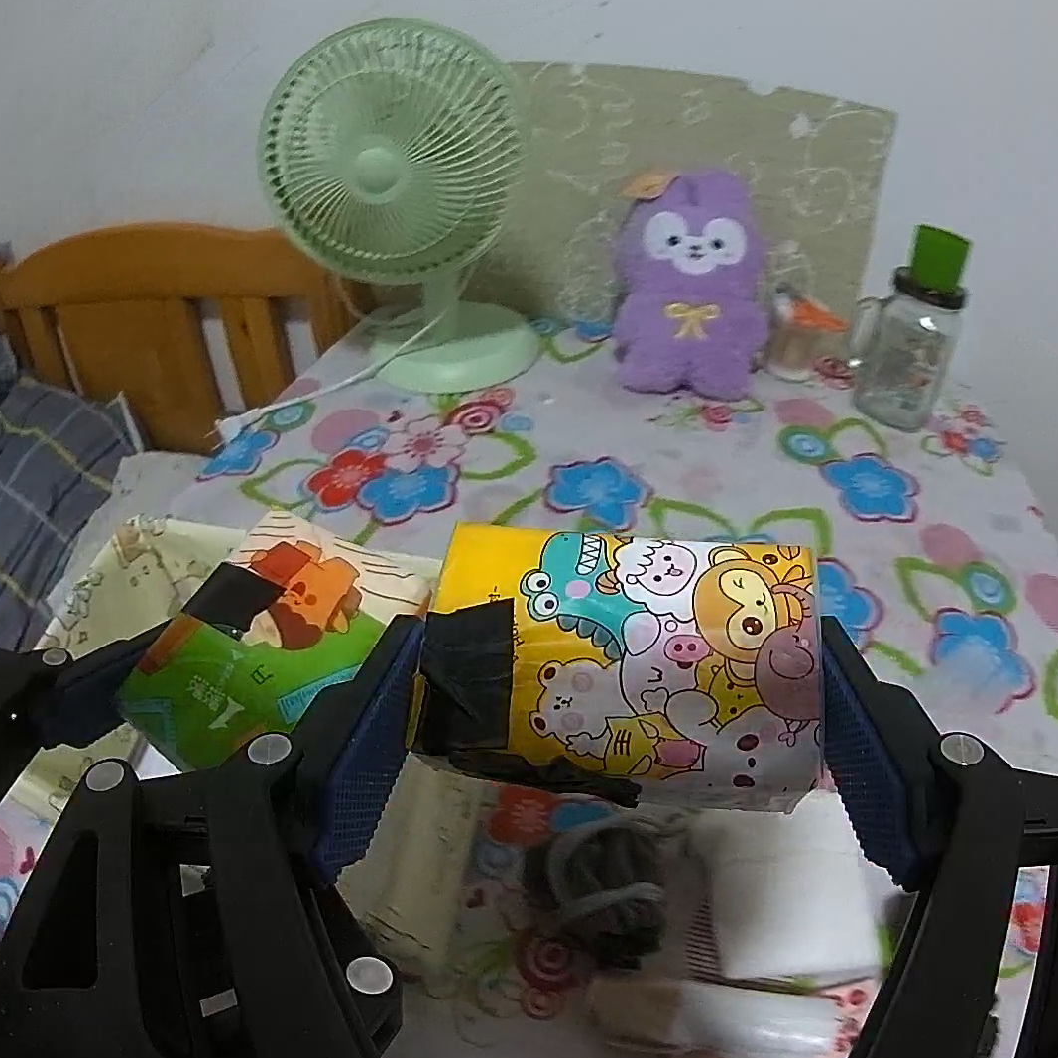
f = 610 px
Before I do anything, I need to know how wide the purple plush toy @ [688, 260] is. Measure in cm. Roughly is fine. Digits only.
12
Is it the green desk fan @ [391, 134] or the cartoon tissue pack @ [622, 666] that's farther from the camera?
green desk fan
